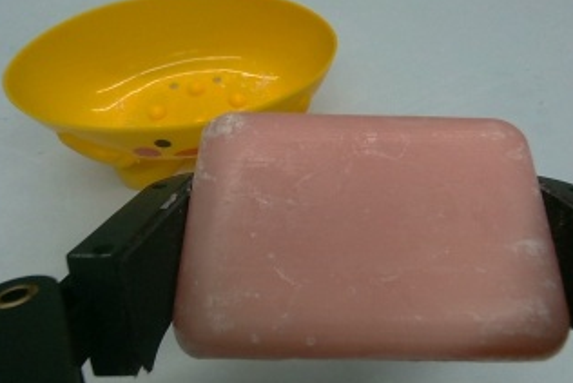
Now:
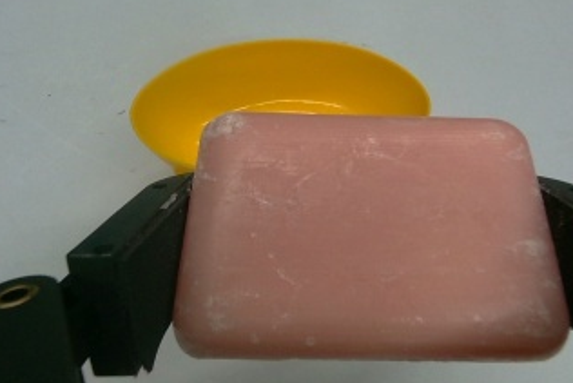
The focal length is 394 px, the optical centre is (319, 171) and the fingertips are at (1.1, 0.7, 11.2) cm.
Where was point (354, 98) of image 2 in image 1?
[266, 53]
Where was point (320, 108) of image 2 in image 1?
[226, 65]
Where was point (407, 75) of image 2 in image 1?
[321, 22]
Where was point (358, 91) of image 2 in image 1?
[270, 45]
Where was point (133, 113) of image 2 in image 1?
[8, 85]
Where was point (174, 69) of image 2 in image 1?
[57, 34]
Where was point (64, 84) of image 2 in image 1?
out of view
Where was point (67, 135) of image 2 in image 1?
out of view
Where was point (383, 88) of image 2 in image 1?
[294, 38]
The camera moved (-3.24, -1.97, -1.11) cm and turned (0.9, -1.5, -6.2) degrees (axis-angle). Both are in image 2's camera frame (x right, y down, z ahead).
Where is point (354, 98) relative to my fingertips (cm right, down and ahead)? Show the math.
In image 1: (266, 53)
Lens distortion: small
Corrected for the turn = (266, 53) rotated by (-0.9, 1.5, 6.2) degrees = (289, 56)
Disparity in x = 289 - 354 = -65 px
Pixels from centre = 289 - 319 = -30 px
Depth = (focal length * move right - pixels from centre * move ahead) / disparity = (394 * (-3.24) - (-30) * (-1.11)) / (-65) = (-1276.56 - 33.3) / (-65) = -1309.86 / (-65) = 20.2 cm
Right of the camera = (x - centre x) * depth / focal length = (354 - 319) * 20.2 / 394 = 1.8 cm
Down from the camera = (y - centre y) * depth / focal length = (98 - 171) * 20.2 / 394 = -3.7 cm
From the fingertips = (right, down, depth) - fingertips = (1.8, -3.7, 20.2) - (1.1, 0.7, 11.2) = (0.7, -4.4, 9.0) cm
Would closing now pinch that exact spot? no
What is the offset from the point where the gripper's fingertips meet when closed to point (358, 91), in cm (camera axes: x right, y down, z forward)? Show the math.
In image 1: (270, 45)
Lens distortion: small
Corrected for the turn = (270, 45) rotated by (-0.9, 1.5, 6.2) degrees = (294, 48)
Disparity in x = 294 - 358 = -64 px
Pixels from centre = 294 - 319 = -25 px
Depth = (focal length * move right - pixels from centre * move ahead) / disparity = (394 * (-3.24) - (-25) * (-1.11)) / (-64) = (-1276.56 - 27.75) / (-64) = -1304.31 / (-64) = 20.4 cm
Right of the camera = (x - centre x) * depth / focal length = (358 - 319) * 20.4 / 394 = 2.0 cm
Down from the camera = (y - centre y) * depth / focal length = (91 - 171) * 20.4 / 394 = -4.1 cm
From the fingertips = (right, down, depth) - fingertips = (2.0, -4.1, 20.4) - (1.1, 0.7, 11.2) = (0.9, -4.8, 9.2) cm
Would closing now pinch that exact spot? no
